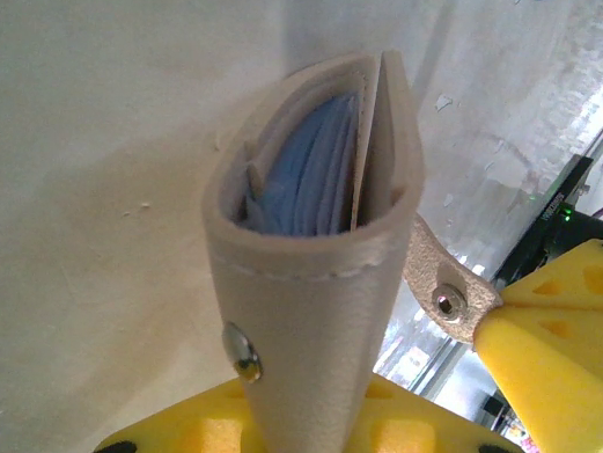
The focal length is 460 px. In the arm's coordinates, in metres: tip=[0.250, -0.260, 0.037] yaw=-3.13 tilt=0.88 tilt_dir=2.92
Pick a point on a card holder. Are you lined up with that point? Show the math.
Card holder: pixel (307, 272)
Where the gripper would land if lowered vertically: (227, 337)
Error right in the image ≈ -0.018 m, ignoring height (the point only appears right of the landing spot because of the viewpoint)
Error up in the image ≈ 0.054 m
Image right, in the arm's axes = (cos(yaw), sin(yaw)) = (cos(-3.13), sin(-3.13)) = (-1.000, -0.012)
Image up, in the arm's axes = (-sin(yaw), cos(yaw)) = (0.012, -1.000)
Move = error right × image right + error up × image up = -0.018 × (-1.000, -0.012) + 0.054 × (0.012, -1.000) = (0.019, -0.054) m
Target = tip + move = (0.250, -0.260) + (0.019, -0.054) = (0.269, -0.314) m
Length of the move = √(0.019² + (-0.054)²) = 0.057 m
Lined up (within 0.02 m)? 0.057 ≥ 0.02, so no
